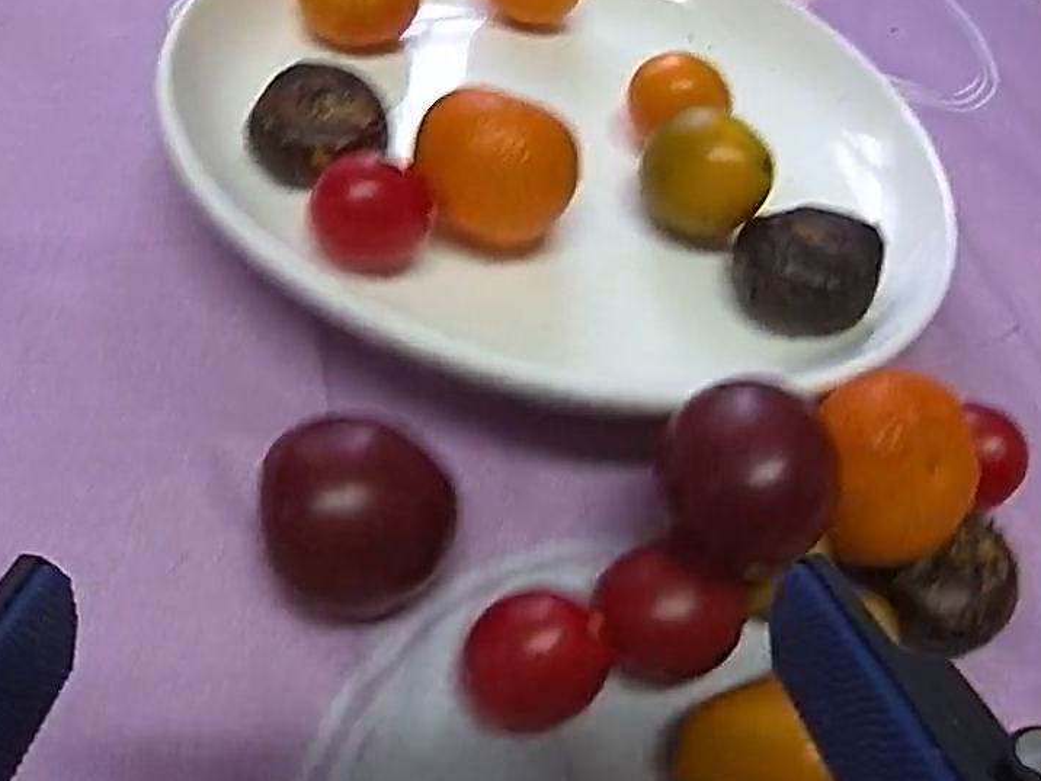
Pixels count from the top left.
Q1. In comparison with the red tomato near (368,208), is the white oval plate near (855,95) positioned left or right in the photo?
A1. Right.

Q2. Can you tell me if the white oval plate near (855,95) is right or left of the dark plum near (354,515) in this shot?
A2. Right.

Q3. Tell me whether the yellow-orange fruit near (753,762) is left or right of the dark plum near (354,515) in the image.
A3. Right.

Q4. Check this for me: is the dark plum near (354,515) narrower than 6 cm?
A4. Yep.

